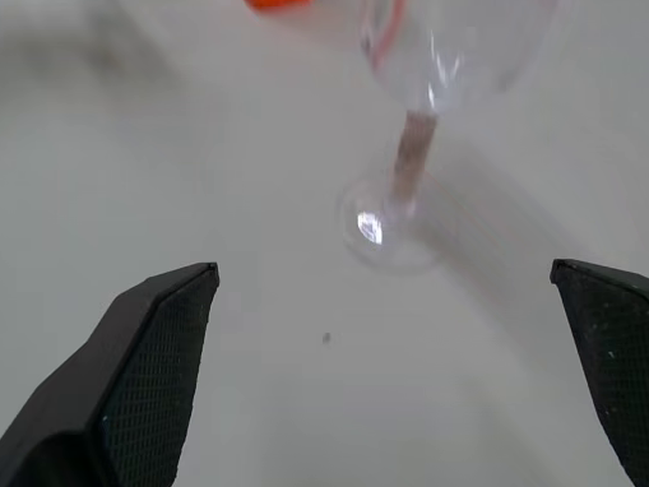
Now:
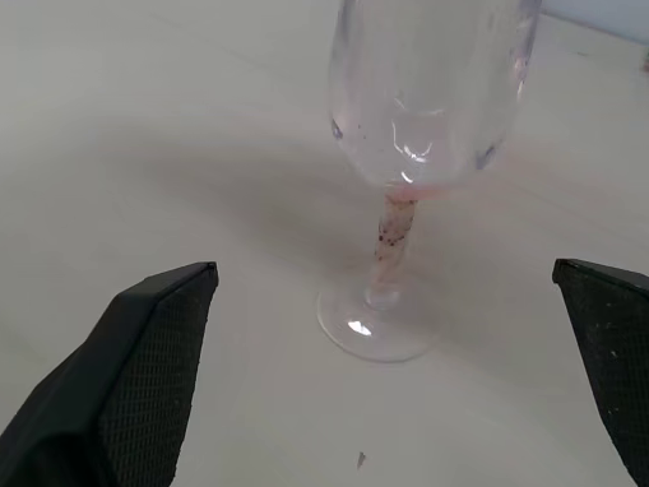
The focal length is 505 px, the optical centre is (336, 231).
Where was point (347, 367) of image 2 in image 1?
[346, 261]
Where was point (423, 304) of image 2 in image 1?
[441, 224]
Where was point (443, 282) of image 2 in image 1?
[469, 209]
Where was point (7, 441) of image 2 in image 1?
on the gripper
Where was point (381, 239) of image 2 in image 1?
[401, 152]
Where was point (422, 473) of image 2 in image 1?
[374, 366]
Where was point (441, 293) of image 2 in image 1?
[463, 219]
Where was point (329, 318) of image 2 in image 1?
[347, 214]
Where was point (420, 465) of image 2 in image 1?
[375, 359]
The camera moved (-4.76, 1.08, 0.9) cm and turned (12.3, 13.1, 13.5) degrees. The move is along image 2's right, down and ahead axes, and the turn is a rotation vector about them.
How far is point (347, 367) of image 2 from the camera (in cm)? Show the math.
In image 1: (346, 261)
Lens distortion: small
Without the rotation = (346, 261) rotated by (-12.3, -13.1, -13.5) degrees = (248, 385)
Parallax in x = 248 - 347 = -99 px
Pixels from centre = 248 - 336 = -88 px
Depth = (focal length × move right - pixels from centre × move ahead) / parallax = (505 × (-4.76) - (-88) × 0.9) / (-99) = (-2403.8 - (-79.2)) / (-99) = -2324.6 / (-99) = 23.5 cm
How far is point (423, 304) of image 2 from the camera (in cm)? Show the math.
In image 1: (441, 224)
Lens distortion: small
Without the rotation = (441, 224) rotated by (-12.3, -13.1, -13.5) degrees = (334, 321)
Parallax in x = 334 - 423 = -89 px
Pixels from centre = 334 - 336 = -2 px
Depth = (focal length × move right - pixels from centre × move ahead) / parallax = (505 × (-4.76) - (-2) × 0.9) / (-89) = (-2403.8 - (-1.8)) / (-89) = -2402 / (-89) = 27.0 cm
